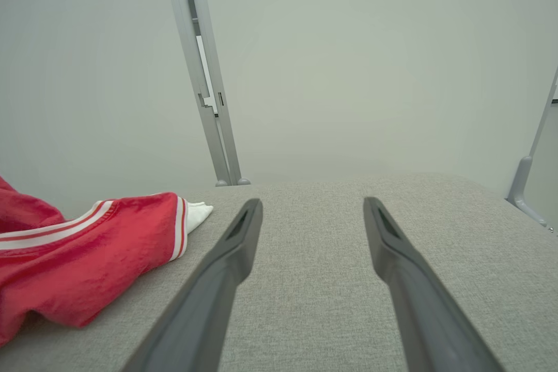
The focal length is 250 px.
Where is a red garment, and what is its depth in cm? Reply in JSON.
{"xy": [56, 270], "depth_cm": 21.7}
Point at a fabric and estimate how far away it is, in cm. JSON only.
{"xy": [549, 311], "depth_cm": 21.5}
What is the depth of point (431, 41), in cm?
65.8
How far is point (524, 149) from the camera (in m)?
0.81
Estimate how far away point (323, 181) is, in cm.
47.0
